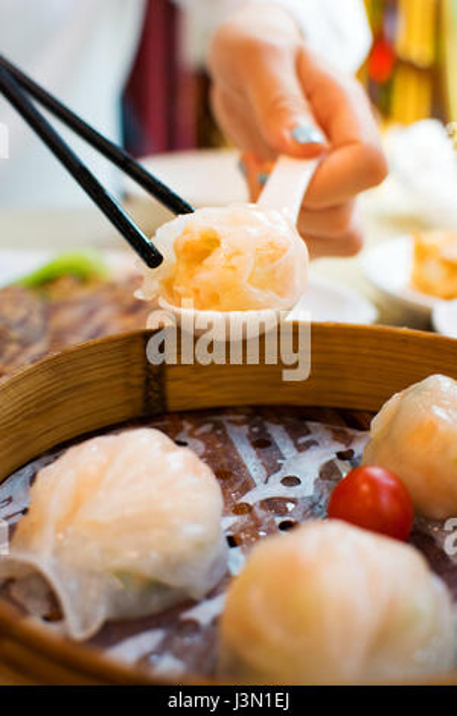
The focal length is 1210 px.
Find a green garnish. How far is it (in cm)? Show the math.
Location: (69, 267)
Opposite edges: (15, 282), (104, 261)
Span in pixels = √((104 - 15)² + (282 - 261)²) = 91 px
Real span ≈ 4.3 cm
Distance from the camera = focal length × real span / span in pixels = 1210 × 4.3 / 91 = 57.2 cm
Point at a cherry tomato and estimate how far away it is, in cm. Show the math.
Location: (373, 501)
Opposite edges: (337, 486), (413, 518)
Span in pixels = √((413 - 337)² + (518 - 486)²) = 82 px
Real span ≈ 2.5 cm
Distance from the camera = focal length × real span / span in pixels = 1210 × 2.5 / 82 = 36.9 cm
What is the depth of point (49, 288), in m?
0.566
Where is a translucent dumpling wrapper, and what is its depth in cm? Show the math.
Location: (229, 261)
Opposite edges: (147, 270), (306, 256)
Span in pixels = √((306 - 147)² + (270 - 256)²) = 160 px
Real span ≈ 5.2 cm
Distance from the camera = focal length × real span / span in pixels = 1210 × 5.2 / 160 = 39.3 cm
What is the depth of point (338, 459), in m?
0.413
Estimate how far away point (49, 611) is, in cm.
34.6
